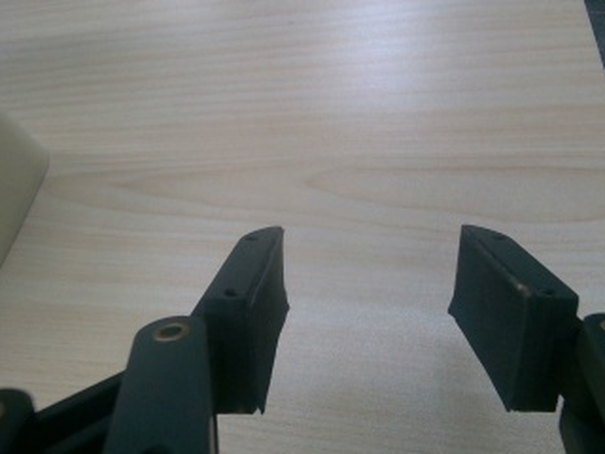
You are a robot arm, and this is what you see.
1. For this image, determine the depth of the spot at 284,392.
Approximately 13.9 centimetres.
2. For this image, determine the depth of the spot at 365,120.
Approximately 19.1 centimetres.
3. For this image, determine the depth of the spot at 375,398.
Approximately 13.0 centimetres.
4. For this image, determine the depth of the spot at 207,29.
Approximately 26.3 centimetres.
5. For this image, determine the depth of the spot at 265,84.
Approximately 22.2 centimetres.
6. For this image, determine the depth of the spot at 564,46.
Approximately 18.4 centimetres.
